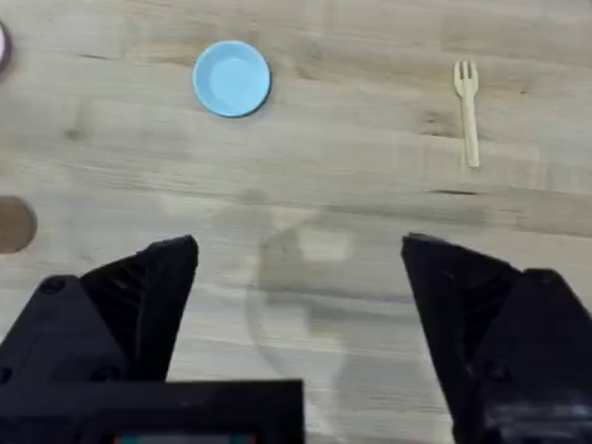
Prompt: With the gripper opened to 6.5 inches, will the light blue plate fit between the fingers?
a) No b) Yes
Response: b)

